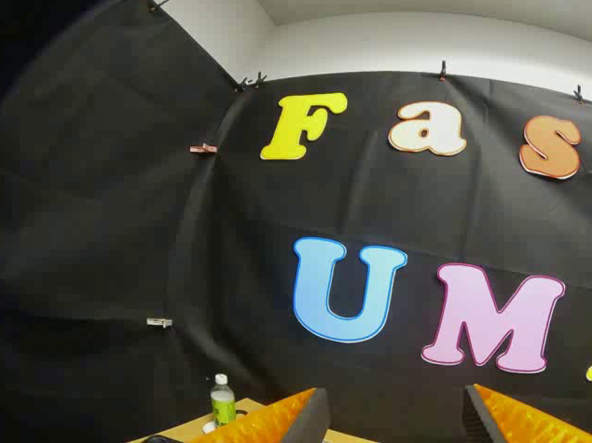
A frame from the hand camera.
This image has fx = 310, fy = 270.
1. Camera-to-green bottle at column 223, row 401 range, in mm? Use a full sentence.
The range from the camera to the green bottle at column 223, row 401 is 631 millimetres.
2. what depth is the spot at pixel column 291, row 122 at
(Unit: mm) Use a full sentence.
Measured from the camera, the spot at pixel column 291, row 122 is 1087 millimetres away.
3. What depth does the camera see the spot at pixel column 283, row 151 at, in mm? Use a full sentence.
The depth of the spot at pixel column 283, row 151 is 1062 millimetres.
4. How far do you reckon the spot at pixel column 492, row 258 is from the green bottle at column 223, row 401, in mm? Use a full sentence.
A straight line from the spot at pixel column 492, row 258 to the green bottle at column 223, row 401 would be 825 millimetres long.
